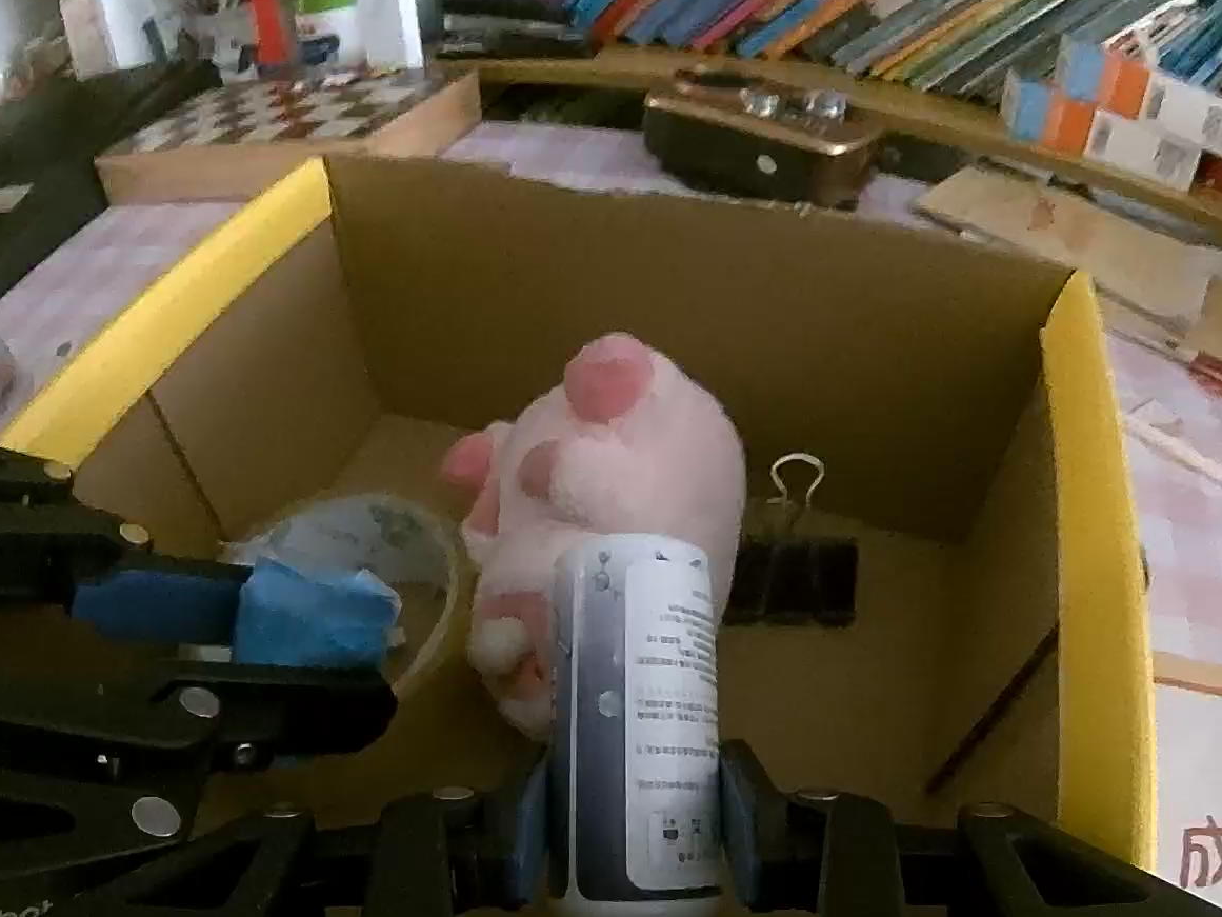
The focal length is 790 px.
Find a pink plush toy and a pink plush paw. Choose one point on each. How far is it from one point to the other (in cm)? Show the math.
Pink plush toy: at (624, 447), depth ≈ 18.6 cm
Pink plush paw: at (607, 376), depth ≈ 18.5 cm
Offset across the image ≈ 1.8 cm
Depth offset = 18.6 − 18.5 = 0.1 cm
Total distance = √(offset across the image² + depth offset²) = √(1.8² + 0.1²) = 1.8 cm
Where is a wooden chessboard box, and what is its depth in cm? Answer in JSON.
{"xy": [233, 139], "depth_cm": 42.4}
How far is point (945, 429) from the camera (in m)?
0.222
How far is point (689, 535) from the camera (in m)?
0.193
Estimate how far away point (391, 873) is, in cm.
7.4
